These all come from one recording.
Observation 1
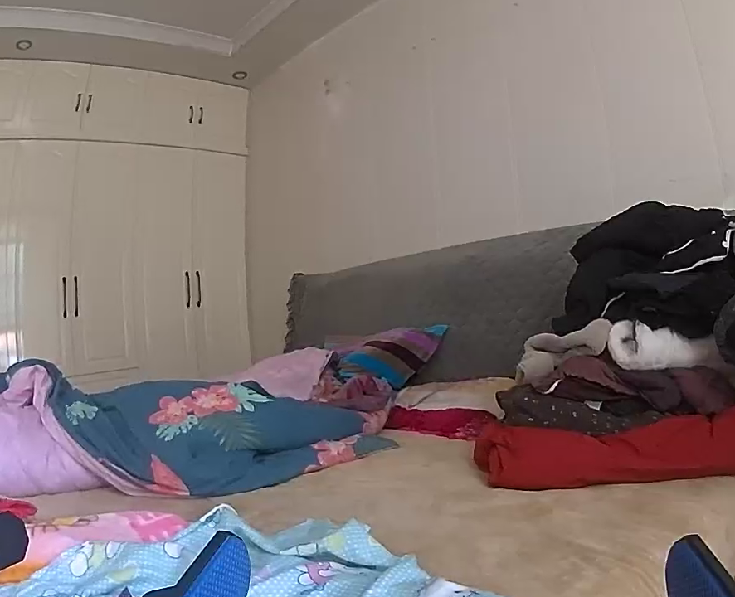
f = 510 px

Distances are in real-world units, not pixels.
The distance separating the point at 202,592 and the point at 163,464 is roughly 99 cm.
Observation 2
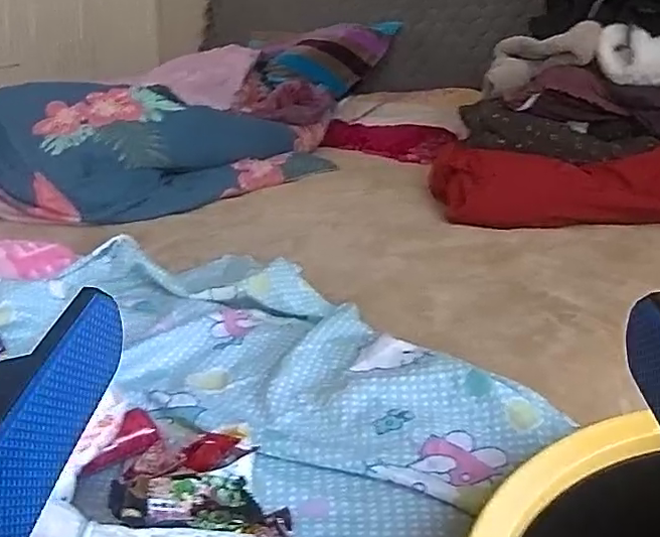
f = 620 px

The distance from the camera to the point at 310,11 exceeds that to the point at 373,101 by 31 cm.
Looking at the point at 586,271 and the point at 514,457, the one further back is the point at 586,271.
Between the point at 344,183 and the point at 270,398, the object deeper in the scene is the point at 344,183.
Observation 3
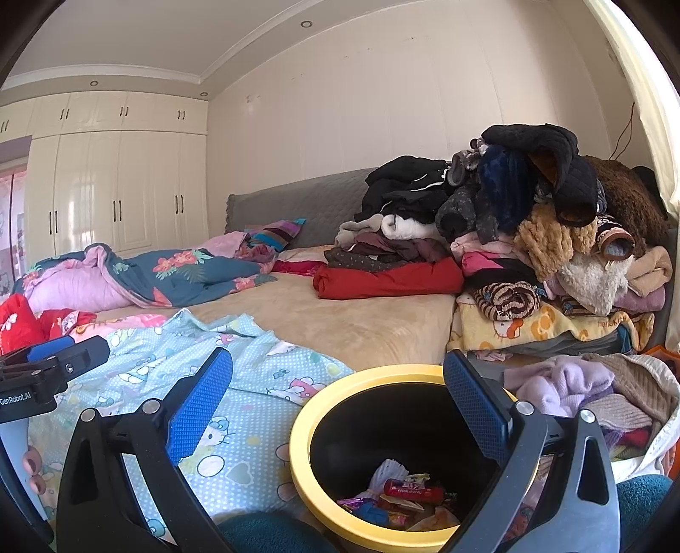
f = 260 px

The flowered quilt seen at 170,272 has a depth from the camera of 95 cm.
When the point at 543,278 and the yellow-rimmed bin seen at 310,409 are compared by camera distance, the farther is the point at 543,278.
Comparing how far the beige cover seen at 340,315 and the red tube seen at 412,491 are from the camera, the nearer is the red tube.
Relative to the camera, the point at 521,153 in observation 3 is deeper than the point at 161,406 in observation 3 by 54 cm.
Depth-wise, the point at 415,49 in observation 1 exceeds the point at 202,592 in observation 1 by 228 cm.
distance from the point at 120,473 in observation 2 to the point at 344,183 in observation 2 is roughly 86 cm
